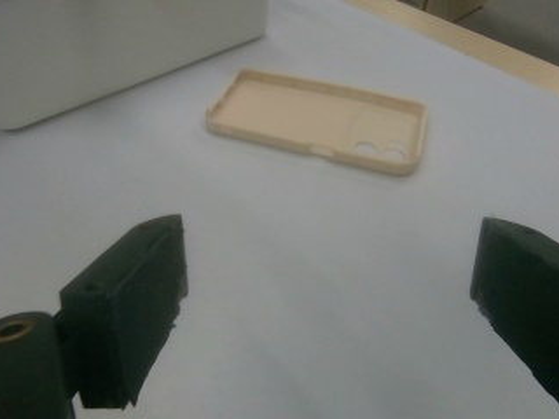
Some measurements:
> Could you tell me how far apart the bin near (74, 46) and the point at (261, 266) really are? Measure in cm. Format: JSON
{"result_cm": 21.1}
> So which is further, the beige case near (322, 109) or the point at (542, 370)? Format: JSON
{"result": "beige case near (322, 109)"}
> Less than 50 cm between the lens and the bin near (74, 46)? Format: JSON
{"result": true}
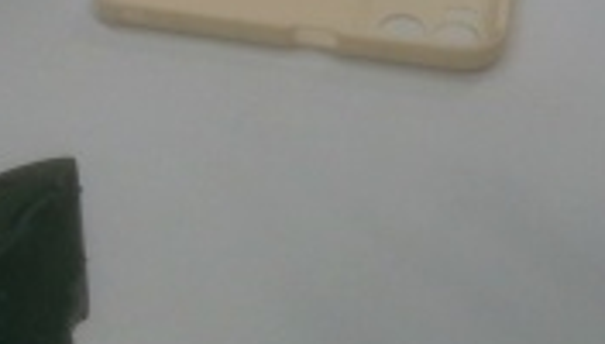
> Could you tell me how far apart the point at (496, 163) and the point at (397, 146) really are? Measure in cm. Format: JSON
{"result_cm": 3.2}
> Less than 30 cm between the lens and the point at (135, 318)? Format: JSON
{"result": true}
